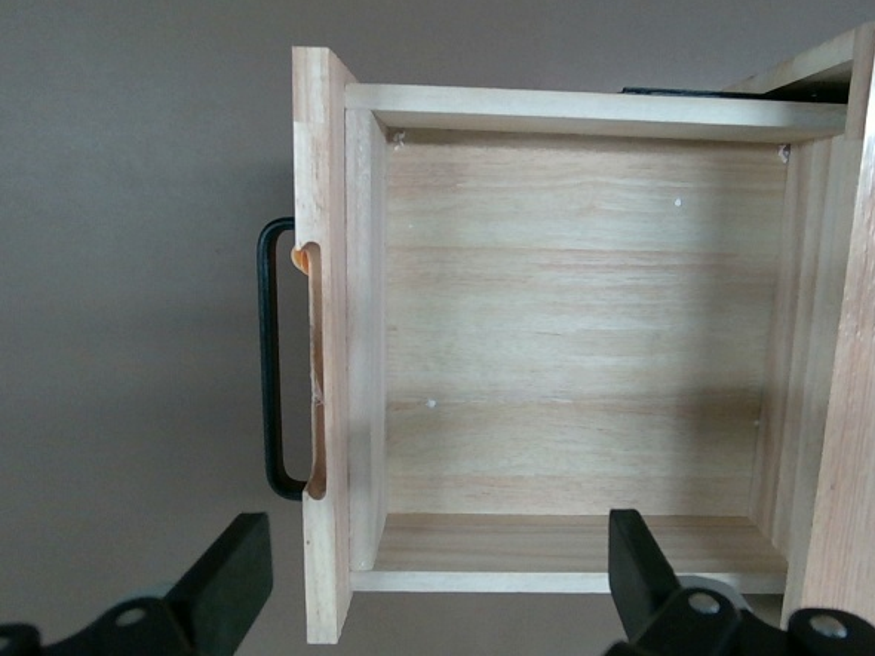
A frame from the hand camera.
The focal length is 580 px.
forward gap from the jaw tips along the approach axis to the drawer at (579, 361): 0.23 meters
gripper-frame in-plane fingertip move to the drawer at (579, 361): Right 0.08 meters / down 0.02 meters
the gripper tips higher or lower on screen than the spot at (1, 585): Higher
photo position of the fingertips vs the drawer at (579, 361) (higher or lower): Lower
